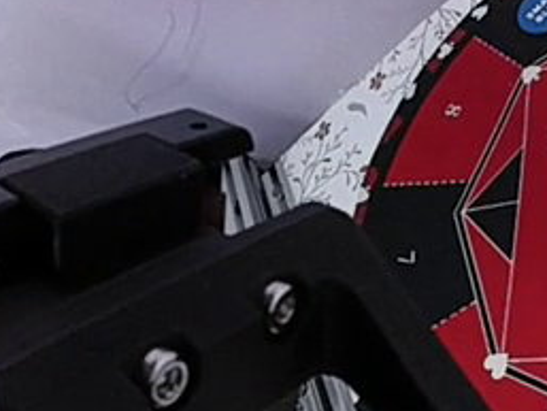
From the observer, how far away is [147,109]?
2.230 feet

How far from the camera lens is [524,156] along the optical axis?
1.436 ft

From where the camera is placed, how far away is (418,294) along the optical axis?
1.483 feet

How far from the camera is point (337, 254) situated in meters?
0.102

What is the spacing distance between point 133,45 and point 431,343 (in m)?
0.584

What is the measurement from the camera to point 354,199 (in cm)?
54.6

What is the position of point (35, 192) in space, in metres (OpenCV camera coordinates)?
(-0.032, -0.002, 0.094)

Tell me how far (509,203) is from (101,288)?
0.379m

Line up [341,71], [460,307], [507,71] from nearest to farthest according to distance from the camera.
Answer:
1. [460,307]
2. [507,71]
3. [341,71]

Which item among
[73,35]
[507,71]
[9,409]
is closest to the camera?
[9,409]

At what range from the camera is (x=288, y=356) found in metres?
0.099

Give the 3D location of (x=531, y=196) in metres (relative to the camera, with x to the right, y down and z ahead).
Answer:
(0.155, -0.007, 0.419)

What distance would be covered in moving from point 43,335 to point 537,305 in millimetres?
351

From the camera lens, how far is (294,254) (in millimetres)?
99

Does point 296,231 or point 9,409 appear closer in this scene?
point 9,409

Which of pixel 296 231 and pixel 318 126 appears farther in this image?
pixel 318 126

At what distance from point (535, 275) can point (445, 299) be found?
2.45 inches

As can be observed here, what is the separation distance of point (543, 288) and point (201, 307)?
33.7 centimetres

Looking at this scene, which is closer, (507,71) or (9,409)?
(9,409)

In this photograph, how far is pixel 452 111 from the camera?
1.661ft

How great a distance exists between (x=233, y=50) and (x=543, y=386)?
419 mm

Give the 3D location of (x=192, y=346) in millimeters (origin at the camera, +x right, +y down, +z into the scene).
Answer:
(-10, 17, 85)

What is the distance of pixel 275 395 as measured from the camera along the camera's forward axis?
0.098 meters
